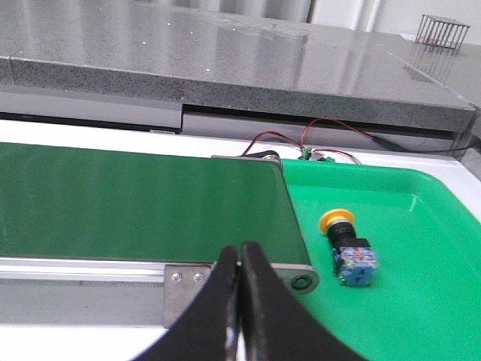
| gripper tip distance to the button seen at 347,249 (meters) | 0.261 |
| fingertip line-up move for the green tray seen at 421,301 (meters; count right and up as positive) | (0.165, -0.163) |
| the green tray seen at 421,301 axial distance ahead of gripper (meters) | 0.184 |
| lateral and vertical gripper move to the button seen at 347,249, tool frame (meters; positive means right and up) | (0.099, -0.122) |
